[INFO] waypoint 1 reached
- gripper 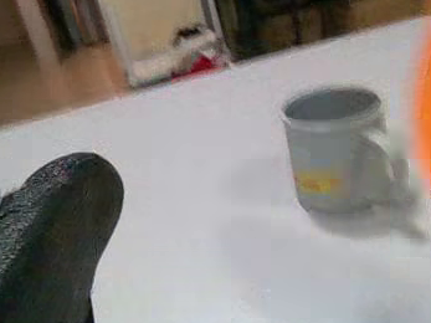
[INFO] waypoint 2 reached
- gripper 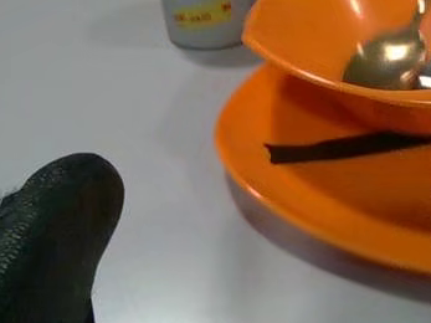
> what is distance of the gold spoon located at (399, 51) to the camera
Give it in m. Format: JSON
{"estimate_m": 0.262}
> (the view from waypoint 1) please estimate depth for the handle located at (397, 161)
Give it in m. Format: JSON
{"estimate_m": 0.368}
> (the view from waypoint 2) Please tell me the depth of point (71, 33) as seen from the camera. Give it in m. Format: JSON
{"estimate_m": 0.400}
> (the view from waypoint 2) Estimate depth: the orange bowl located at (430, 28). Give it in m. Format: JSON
{"estimate_m": 0.290}
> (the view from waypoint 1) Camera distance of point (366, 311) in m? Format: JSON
{"estimate_m": 0.293}
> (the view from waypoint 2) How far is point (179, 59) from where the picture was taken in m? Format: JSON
{"estimate_m": 0.348}
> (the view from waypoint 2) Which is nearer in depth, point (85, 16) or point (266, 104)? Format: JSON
{"estimate": "point (266, 104)"}
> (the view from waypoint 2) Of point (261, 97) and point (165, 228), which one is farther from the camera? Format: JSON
{"estimate": "point (261, 97)"}
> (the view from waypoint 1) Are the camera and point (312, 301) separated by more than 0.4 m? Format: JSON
{"estimate": false}
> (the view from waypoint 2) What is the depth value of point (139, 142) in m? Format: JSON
{"estimate_m": 0.277}
